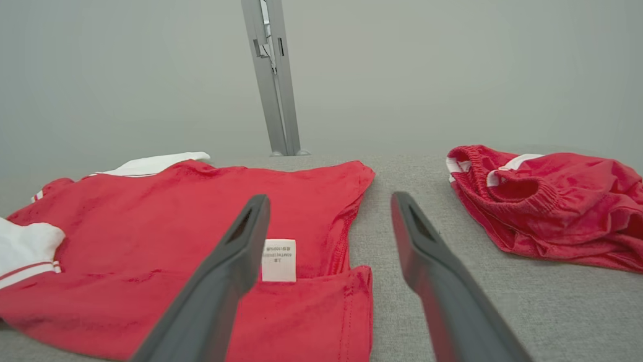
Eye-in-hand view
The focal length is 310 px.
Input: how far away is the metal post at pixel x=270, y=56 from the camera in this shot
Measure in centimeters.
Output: I'd say 66.1 centimeters.
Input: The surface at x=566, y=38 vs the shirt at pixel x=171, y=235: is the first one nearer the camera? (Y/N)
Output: N.
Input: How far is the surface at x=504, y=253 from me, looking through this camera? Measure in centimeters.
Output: Roughly 25.4 centimeters from the viewpoint.
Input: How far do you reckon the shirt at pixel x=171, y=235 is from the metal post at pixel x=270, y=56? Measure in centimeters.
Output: 48.7 centimeters
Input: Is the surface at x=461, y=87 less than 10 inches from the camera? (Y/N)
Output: N.
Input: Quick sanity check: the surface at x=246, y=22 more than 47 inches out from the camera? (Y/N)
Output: N.
